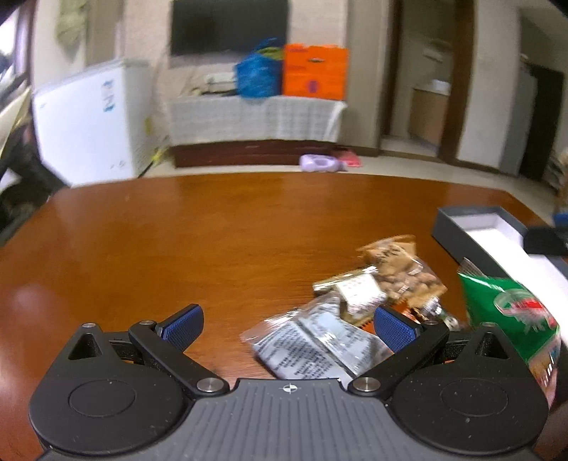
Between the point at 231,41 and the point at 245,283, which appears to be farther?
the point at 231,41

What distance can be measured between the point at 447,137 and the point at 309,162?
1.837 metres

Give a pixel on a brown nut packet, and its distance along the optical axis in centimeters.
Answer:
(402, 269), 25.0 centimeters

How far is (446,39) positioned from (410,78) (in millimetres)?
996

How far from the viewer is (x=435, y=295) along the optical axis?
22.5 cm

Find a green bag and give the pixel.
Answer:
(511, 319)

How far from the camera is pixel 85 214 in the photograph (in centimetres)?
35.8

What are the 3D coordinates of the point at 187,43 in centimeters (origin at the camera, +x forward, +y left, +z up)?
(152.1, 78.9, 153.0)

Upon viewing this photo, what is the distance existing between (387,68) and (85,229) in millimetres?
2363

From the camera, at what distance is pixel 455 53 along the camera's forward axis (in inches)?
72.99

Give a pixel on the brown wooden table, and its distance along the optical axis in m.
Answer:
(213, 227), 0.336 m

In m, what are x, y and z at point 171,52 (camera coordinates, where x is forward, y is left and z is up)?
(1.539, 0.932, 1.480)

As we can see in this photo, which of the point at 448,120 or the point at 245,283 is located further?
the point at 448,120

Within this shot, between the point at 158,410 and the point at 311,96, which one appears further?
the point at 311,96

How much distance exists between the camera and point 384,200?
42.4 cm

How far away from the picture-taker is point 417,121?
304.9 centimetres

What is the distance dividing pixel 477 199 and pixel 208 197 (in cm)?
55.8

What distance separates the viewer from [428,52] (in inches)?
103.17

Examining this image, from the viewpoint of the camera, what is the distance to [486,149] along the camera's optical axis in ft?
7.635

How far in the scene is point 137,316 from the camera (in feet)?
0.700
